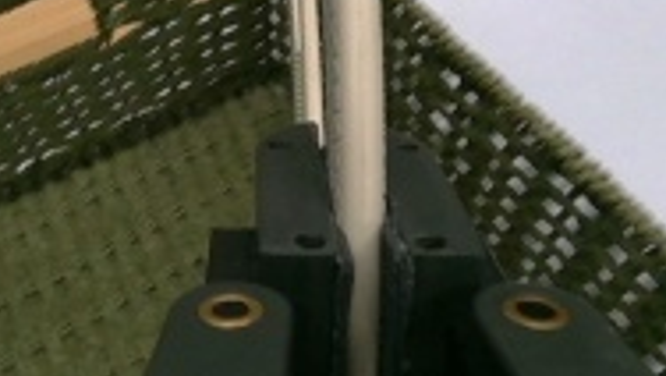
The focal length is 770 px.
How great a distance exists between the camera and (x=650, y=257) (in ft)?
0.734

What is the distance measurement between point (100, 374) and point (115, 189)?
3.55 inches

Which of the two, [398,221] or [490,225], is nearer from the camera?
[398,221]

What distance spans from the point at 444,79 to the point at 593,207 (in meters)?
0.068

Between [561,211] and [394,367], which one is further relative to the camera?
[561,211]

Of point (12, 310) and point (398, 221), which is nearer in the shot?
point (398, 221)

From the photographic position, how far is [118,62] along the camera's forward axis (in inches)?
13.50

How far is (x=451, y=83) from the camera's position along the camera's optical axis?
0.878 feet

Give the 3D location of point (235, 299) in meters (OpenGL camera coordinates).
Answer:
(-0.009, -0.011, -0.074)

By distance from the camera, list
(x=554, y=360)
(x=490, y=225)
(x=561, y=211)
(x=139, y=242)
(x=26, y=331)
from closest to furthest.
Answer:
(x=554, y=360) → (x=561, y=211) → (x=490, y=225) → (x=26, y=331) → (x=139, y=242)

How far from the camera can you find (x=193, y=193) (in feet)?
1.177

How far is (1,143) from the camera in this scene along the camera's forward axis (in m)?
0.336

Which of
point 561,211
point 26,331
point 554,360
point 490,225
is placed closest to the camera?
point 554,360

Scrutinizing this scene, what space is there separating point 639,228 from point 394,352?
0.157 metres

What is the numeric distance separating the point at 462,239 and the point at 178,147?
302 mm

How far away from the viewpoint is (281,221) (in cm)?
8.7

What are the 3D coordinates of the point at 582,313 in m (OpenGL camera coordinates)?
(0.023, -0.012, -0.075)

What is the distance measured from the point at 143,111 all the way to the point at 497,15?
209 mm

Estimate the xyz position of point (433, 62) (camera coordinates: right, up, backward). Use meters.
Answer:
(0.035, 0.044, -0.271)

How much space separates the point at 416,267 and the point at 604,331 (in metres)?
0.019

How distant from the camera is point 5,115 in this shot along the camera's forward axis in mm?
325

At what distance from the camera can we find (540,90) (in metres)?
0.412

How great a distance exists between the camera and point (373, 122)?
3.42 inches
